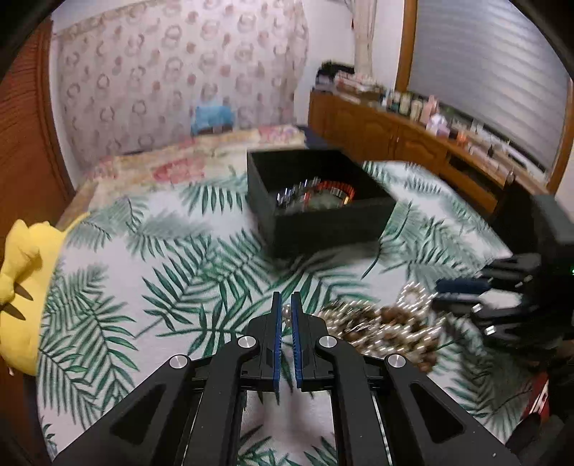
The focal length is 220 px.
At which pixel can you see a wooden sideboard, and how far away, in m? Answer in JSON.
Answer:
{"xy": [394, 133], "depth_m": 1.226}

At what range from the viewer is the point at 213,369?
6.3 cm

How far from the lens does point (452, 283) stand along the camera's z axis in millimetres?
176

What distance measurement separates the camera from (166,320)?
6.08 inches

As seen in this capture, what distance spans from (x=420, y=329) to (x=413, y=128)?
55.27 inches

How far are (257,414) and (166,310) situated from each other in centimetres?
11.0

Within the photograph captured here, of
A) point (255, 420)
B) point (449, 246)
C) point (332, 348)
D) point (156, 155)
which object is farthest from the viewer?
point (156, 155)

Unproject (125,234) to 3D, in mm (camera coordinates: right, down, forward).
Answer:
(-196, -12, 215)

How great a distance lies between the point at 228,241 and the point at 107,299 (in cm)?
14.2

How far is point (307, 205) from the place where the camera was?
243mm

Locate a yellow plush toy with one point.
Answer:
(17, 286)

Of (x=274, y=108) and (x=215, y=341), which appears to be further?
(x=274, y=108)

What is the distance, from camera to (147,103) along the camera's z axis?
1306 millimetres

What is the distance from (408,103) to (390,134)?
0.459m

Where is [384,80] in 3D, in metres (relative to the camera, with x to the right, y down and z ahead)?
(0.888, -1.499, 1.470)

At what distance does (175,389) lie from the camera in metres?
0.052

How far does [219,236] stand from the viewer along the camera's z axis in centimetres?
22.4

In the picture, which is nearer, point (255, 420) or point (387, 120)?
point (255, 420)

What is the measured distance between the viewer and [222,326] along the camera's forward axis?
6.22 inches
